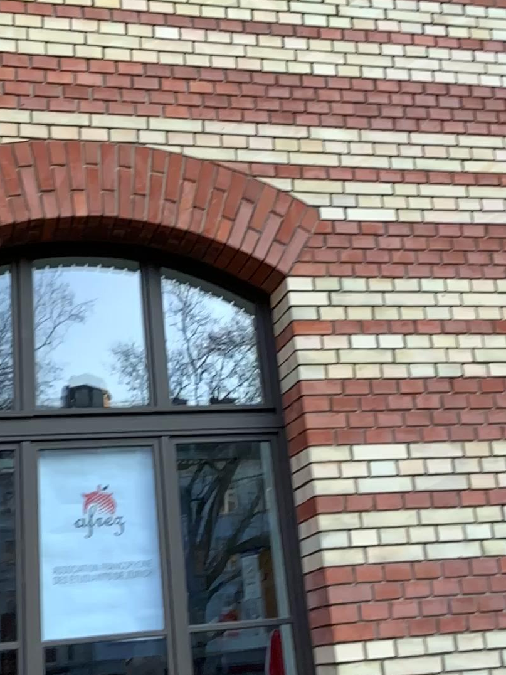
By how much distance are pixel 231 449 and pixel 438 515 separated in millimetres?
916

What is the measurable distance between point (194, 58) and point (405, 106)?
1.07 meters

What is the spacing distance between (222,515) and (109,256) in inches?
48.8

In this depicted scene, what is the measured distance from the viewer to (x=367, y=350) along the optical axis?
4404 millimetres

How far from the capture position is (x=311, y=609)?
4.13 metres

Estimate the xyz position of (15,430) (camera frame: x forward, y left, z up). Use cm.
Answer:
(408, 97, -38)

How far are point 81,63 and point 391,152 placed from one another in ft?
5.00

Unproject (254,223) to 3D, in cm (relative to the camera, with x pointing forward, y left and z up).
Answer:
(448, -1, 51)

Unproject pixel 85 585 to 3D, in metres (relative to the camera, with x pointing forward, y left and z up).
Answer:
(4.08, 0.68, -1.01)

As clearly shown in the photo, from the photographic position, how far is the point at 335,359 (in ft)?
14.3

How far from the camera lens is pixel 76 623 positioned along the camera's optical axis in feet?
13.2

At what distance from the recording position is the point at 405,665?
4.02 meters

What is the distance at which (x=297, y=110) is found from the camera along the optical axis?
15.5ft

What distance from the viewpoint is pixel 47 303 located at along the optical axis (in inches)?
171

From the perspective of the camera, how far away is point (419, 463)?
4.31 m

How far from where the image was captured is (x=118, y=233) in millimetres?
4327
